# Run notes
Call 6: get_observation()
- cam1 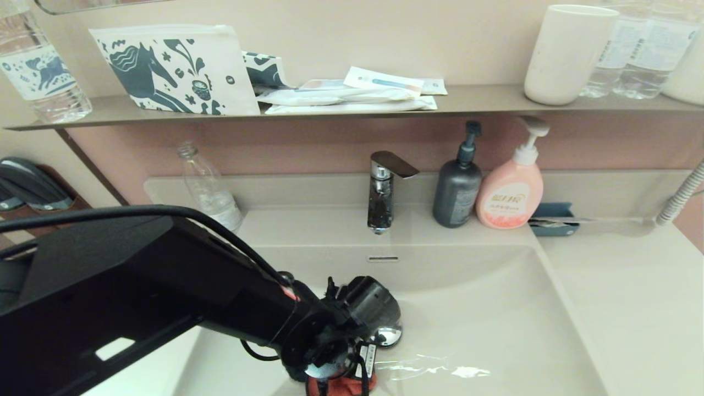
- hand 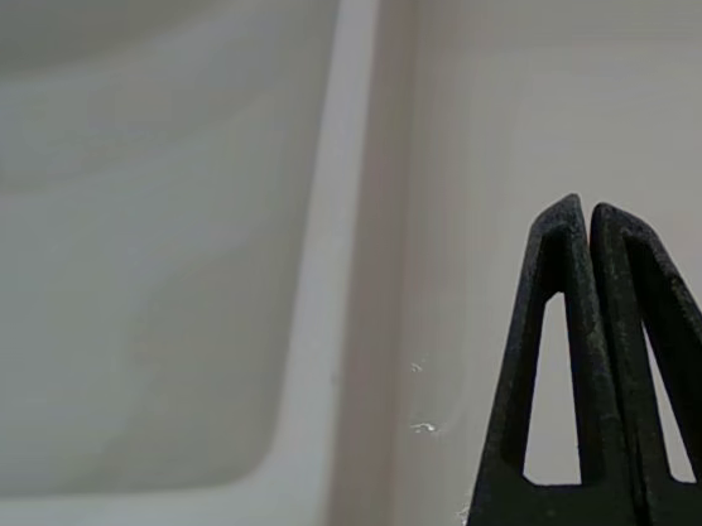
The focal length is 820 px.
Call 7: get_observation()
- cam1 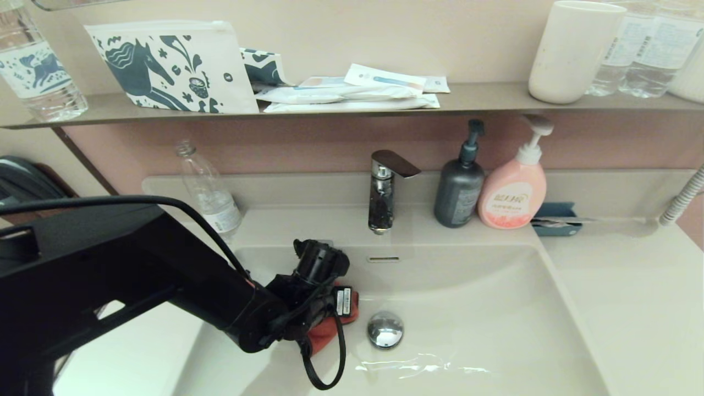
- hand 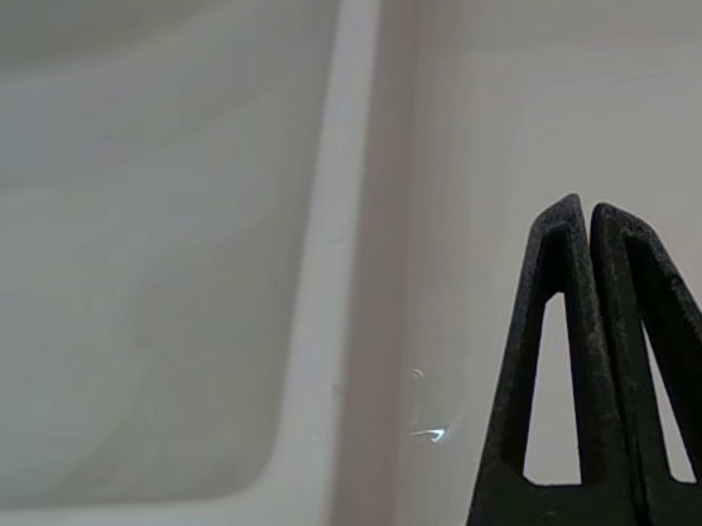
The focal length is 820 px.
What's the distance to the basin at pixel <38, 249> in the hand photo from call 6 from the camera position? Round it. 40cm
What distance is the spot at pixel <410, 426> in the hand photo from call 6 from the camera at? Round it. 27cm
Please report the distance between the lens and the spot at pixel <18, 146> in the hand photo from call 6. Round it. 45cm
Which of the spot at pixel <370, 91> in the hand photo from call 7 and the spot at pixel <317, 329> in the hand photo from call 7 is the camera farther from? the spot at pixel <370, 91> in the hand photo from call 7
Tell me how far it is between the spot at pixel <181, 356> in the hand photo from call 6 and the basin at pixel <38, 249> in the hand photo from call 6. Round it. 11cm
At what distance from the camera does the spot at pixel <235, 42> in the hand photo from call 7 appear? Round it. 41cm
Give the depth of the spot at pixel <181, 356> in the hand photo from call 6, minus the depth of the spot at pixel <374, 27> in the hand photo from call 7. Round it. 5cm
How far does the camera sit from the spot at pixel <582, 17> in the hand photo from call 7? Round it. 35cm
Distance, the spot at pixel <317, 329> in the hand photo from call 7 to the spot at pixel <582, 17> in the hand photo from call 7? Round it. 21cm
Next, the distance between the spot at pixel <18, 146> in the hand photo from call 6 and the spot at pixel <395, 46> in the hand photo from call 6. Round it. 22cm
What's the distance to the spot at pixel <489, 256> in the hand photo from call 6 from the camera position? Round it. 30cm
